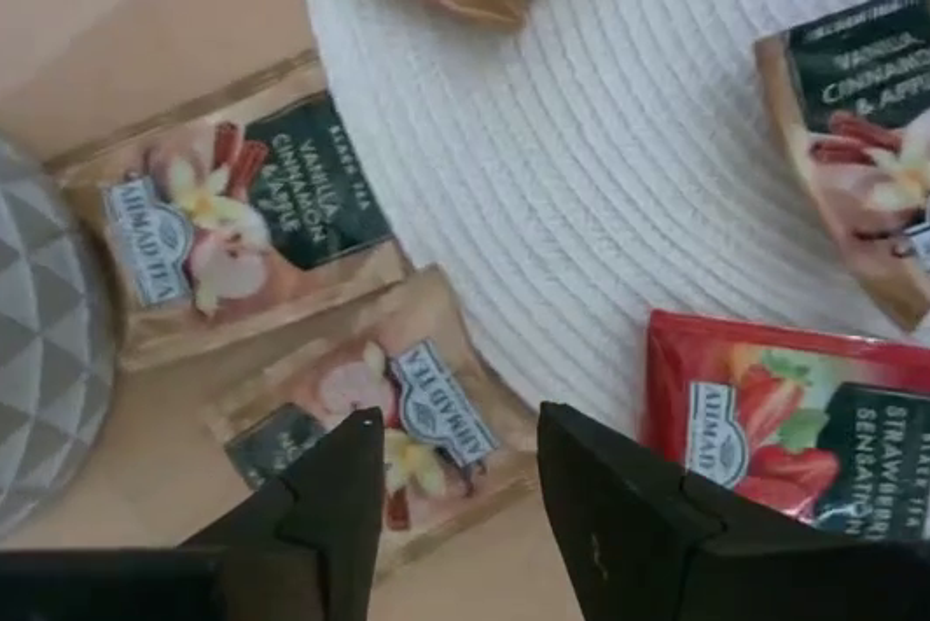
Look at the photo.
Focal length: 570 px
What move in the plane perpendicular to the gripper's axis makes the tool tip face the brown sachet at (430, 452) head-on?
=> 0.3 cm to the left; 2.4 cm down
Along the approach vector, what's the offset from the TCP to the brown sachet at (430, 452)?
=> 2.6 cm
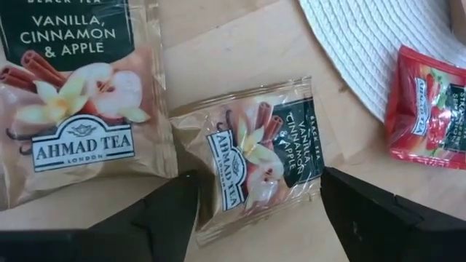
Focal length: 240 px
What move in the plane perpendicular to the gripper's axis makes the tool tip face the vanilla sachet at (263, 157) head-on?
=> 0.2 cm to the right; 1.2 cm up
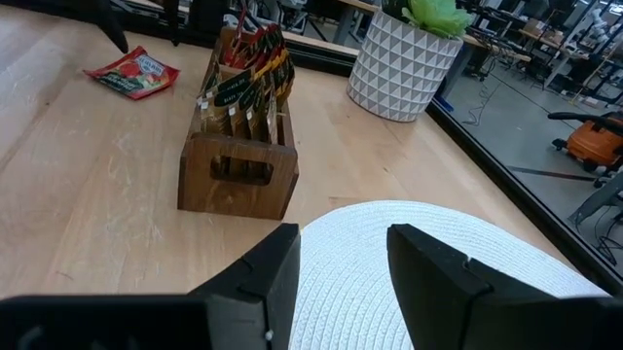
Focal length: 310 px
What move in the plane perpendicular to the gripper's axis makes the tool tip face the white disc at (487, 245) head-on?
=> 15.4 cm to the right; 10.8 cm down
